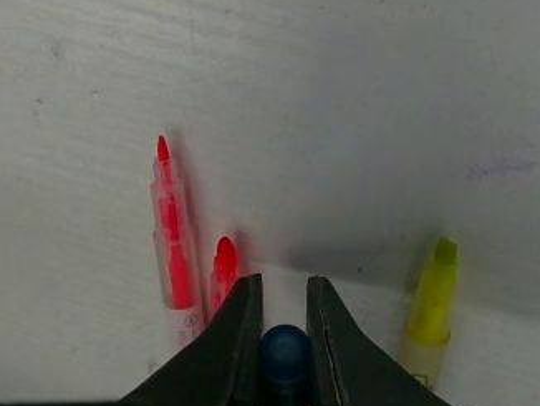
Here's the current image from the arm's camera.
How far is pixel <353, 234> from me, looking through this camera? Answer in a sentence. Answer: The range from the camera to pixel <353, 234> is 5.9 inches.
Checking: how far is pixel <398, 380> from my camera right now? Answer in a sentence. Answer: The picture puts pixel <398, 380> at a depth of 3.4 inches.
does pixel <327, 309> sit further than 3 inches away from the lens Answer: yes
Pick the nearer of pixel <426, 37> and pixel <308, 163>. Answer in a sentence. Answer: Of pixel <426, 37> and pixel <308, 163>, the one in front from the camera's view is pixel <426, 37>.
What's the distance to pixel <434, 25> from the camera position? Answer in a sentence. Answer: The picture puts pixel <434, 25> at a depth of 4.7 inches.
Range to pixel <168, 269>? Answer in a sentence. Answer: Pixel <168, 269> is at a depth of 6.5 inches.
